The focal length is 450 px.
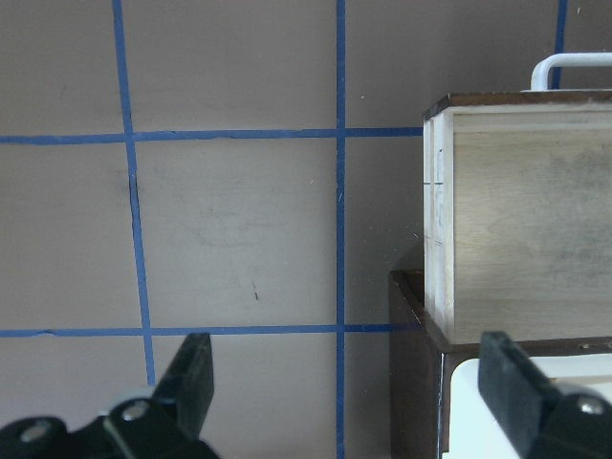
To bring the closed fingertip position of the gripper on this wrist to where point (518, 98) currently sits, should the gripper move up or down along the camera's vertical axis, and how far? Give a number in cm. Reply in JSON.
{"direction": "up", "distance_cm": 13.4}

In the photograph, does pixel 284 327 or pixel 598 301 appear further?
pixel 284 327

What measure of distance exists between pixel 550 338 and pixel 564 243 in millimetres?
88

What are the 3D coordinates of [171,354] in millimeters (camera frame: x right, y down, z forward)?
(-175, 155, 549)

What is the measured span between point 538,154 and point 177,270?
40.1 cm

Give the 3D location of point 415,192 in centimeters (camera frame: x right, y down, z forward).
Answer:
(11.7, -4.1, 51.4)

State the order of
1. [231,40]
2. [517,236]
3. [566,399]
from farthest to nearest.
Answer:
[231,40] > [517,236] > [566,399]

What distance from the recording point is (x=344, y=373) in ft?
1.82

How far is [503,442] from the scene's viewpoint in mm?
326

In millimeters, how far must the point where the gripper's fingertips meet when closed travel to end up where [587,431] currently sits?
82

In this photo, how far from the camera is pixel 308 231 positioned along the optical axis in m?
0.52

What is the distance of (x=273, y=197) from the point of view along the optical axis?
1.688 ft

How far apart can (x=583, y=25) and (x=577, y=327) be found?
32.3cm

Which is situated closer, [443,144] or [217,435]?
[443,144]

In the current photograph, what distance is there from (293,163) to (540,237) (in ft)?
0.87

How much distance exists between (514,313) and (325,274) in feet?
0.69

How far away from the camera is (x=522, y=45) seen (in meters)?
0.48

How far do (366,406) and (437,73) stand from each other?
0.41 meters

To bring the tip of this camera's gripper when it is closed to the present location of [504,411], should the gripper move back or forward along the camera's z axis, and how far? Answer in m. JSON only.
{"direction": "back", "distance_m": 0.035}

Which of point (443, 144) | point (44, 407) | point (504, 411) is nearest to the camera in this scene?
point (504, 411)

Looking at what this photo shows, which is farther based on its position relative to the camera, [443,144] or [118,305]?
[118,305]

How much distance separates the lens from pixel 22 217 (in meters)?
0.52

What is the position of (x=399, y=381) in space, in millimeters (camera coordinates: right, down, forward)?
(93, 166, 487)

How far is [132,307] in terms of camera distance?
538 millimetres

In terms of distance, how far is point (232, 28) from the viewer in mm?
480

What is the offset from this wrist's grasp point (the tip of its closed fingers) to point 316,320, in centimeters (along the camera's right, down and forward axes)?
(-0.9, 7.3, 38.3)

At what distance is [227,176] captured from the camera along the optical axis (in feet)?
1.67
